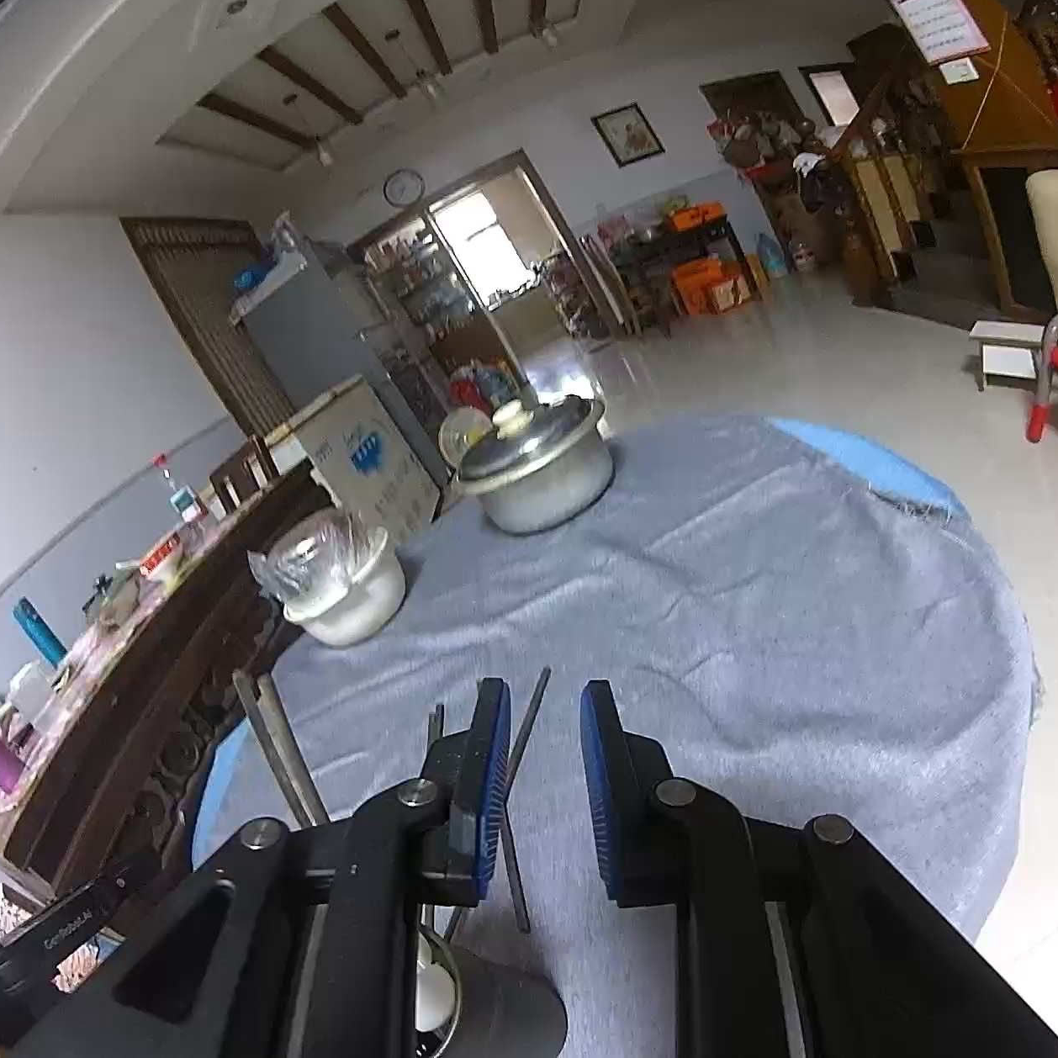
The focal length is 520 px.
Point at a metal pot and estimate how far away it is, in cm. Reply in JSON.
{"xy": [536, 471], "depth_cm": 58.6}
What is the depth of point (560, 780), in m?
0.33
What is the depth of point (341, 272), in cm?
278.8
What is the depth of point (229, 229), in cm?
275.2
